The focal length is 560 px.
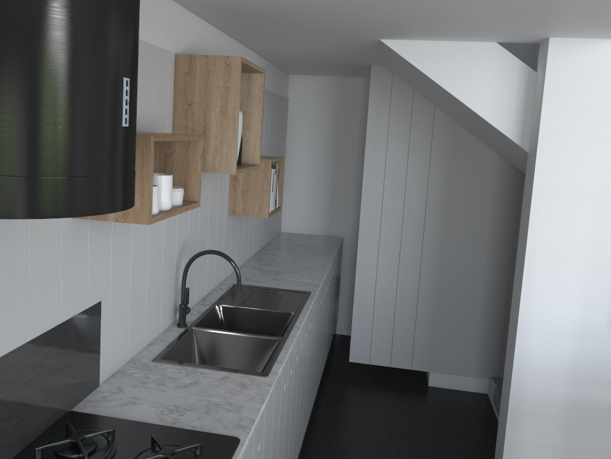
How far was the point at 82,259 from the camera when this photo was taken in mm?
1734

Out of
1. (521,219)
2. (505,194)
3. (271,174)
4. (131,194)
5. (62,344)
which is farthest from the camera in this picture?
(505,194)

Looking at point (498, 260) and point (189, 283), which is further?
point (498, 260)

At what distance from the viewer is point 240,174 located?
10.8 feet

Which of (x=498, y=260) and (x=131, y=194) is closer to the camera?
(x=131, y=194)

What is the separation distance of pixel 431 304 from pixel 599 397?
141 cm

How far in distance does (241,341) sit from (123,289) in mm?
655

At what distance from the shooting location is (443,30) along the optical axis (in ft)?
8.54

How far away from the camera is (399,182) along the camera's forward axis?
4048mm

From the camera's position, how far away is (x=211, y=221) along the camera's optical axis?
3.02 m

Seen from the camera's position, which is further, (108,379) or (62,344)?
(108,379)

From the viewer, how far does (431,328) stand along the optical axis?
418 centimetres

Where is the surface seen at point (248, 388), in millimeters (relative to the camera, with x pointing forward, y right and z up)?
(1993, -196, -553)

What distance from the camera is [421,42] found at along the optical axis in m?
2.89

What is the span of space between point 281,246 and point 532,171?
217 cm

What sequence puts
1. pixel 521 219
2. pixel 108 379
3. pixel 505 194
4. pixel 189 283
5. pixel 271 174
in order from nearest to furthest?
1. pixel 108 379
2. pixel 189 283
3. pixel 521 219
4. pixel 271 174
5. pixel 505 194

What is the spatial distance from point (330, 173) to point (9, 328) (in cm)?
377

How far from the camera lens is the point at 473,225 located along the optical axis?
4.02 m

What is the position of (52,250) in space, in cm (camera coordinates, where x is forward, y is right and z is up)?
(156, -71, -6)

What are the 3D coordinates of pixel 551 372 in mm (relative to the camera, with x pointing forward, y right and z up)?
(2898, 1221, -706)

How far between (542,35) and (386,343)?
243 cm

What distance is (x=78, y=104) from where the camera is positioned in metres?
0.93

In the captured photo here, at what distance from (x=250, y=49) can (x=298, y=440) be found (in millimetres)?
2304
